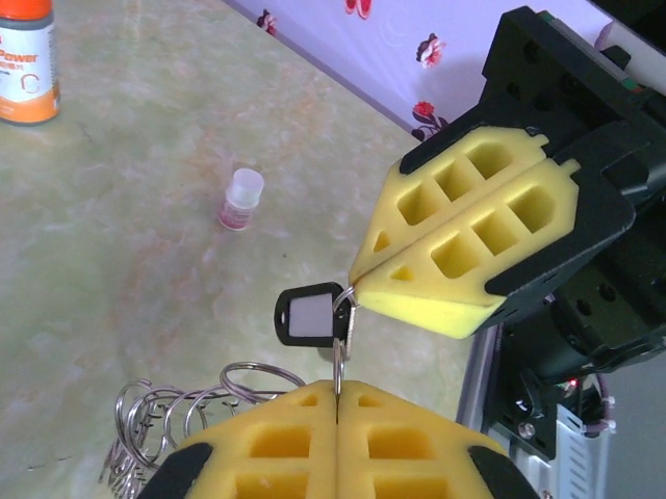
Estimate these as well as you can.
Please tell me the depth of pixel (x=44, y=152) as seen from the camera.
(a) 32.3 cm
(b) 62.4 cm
a
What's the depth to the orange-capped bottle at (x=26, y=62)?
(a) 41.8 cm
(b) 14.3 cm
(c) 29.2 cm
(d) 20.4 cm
c
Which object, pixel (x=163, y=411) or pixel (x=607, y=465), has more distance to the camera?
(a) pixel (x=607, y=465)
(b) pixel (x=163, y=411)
a
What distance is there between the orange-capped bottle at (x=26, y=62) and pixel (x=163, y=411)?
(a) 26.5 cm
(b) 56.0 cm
a
